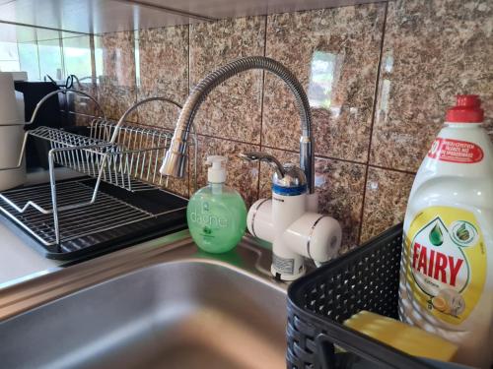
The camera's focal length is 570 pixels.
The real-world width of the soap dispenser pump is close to 0.096 m.
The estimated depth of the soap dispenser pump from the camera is 0.919 m.
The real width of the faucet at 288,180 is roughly 0.217 m.
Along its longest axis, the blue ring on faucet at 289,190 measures 0.048 m.
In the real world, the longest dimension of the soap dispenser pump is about 0.159 m.
